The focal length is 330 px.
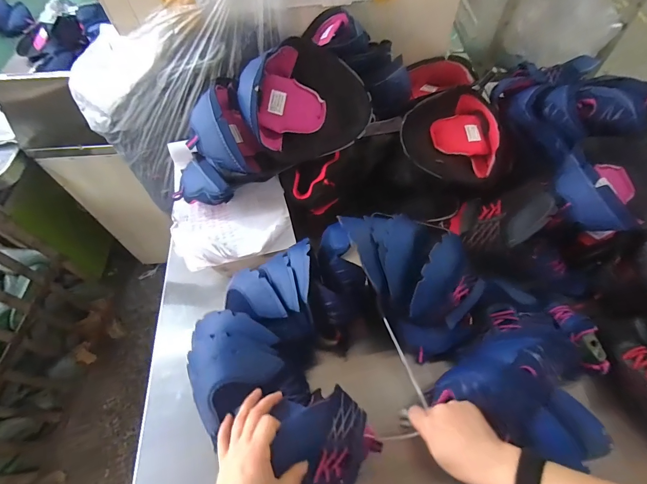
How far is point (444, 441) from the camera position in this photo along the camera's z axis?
0.369 metres

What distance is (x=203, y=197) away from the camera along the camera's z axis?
55.0 cm

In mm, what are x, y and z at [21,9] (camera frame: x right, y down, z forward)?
(-1216, -937, 1336)

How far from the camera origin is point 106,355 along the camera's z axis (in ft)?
4.195

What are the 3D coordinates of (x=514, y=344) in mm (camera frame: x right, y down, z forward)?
(254, 136, 441)

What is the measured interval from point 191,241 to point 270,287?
185 mm

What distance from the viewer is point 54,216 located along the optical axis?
1.272 m

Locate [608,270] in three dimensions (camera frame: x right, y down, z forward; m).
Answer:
(0.480, 0.049, 0.558)

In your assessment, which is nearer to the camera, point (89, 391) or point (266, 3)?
point (266, 3)

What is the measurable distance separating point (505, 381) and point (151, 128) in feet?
2.366

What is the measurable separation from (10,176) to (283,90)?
0.910m

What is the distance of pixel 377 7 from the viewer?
2.073 feet

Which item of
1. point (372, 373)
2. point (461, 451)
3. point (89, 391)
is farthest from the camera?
point (89, 391)

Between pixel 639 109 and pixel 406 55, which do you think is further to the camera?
pixel 406 55

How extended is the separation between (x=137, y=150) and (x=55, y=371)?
31.64 inches

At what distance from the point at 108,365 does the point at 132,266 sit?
44.8cm

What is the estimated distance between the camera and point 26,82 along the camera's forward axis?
828 mm

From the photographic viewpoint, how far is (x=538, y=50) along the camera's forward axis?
0.786 metres

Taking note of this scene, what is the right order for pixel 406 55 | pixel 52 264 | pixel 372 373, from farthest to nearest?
1. pixel 52 264
2. pixel 406 55
3. pixel 372 373

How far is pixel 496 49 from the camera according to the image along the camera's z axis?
2.752 feet

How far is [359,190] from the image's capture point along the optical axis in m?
0.666

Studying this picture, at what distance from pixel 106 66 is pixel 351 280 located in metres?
0.622

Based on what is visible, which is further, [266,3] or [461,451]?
[266,3]
